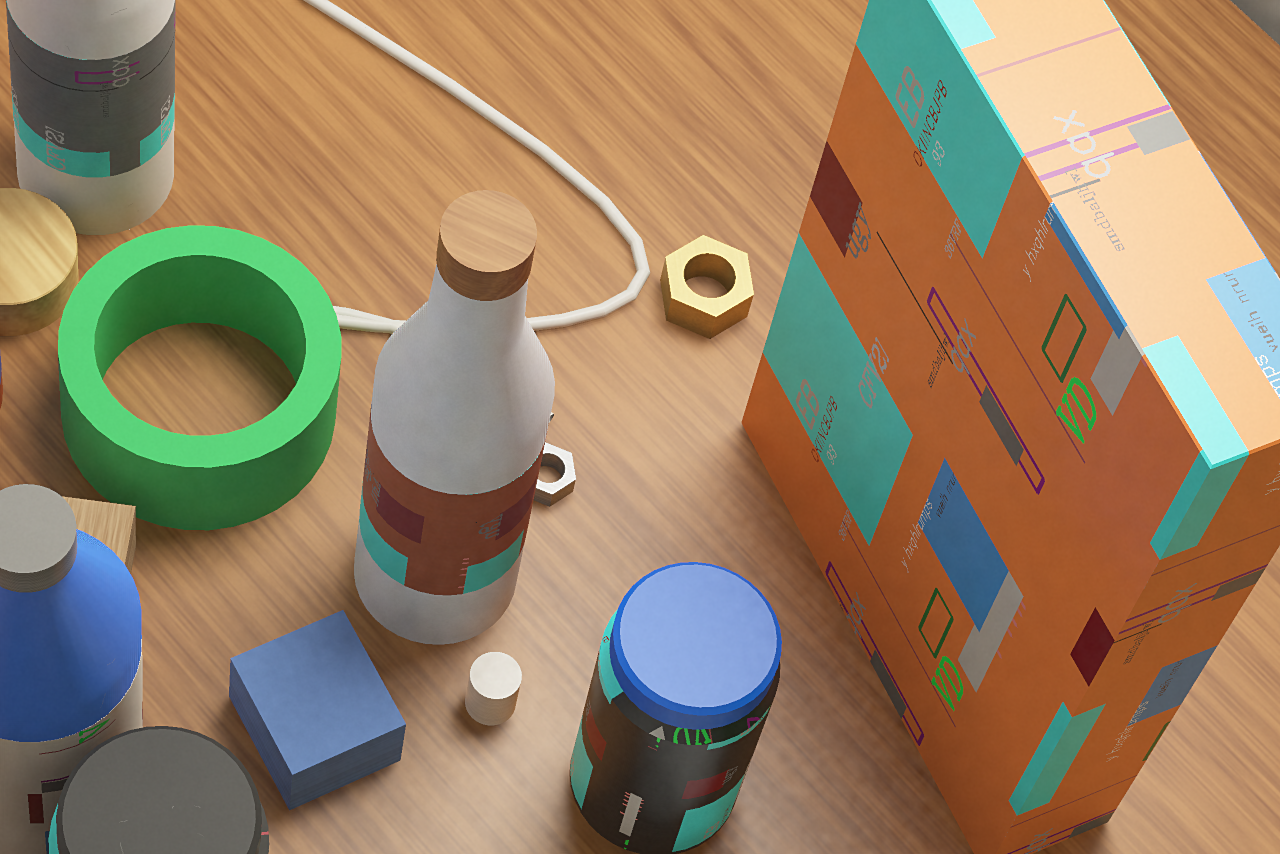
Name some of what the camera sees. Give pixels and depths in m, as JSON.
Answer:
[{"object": "nut", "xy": [713, 266], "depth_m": 1.314}, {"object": "block", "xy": [316, 709], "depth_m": 1.177}]

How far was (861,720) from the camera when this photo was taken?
1236 millimetres

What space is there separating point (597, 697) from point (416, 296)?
0.231m

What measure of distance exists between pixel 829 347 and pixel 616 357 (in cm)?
13.8

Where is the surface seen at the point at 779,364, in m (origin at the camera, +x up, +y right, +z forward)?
(0.023, 0.051, 1.233)

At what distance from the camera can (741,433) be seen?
4.229 ft

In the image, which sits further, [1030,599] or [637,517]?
[637,517]

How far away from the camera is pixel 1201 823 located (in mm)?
1232

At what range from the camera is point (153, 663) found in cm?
121.2

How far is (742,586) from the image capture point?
1.119 m

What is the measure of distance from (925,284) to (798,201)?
260 millimetres

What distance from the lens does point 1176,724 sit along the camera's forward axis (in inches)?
49.24

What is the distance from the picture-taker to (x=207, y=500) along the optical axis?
1221mm

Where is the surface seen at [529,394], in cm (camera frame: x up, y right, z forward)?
(1.1, -3.6, 110.6)

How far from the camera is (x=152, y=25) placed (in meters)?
1.198

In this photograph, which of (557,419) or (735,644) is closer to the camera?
(735,644)

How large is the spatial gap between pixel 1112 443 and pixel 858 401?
0.184 meters

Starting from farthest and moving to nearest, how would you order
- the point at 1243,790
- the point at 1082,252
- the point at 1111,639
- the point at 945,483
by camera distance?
the point at 1243,790 → the point at 945,483 → the point at 1111,639 → the point at 1082,252
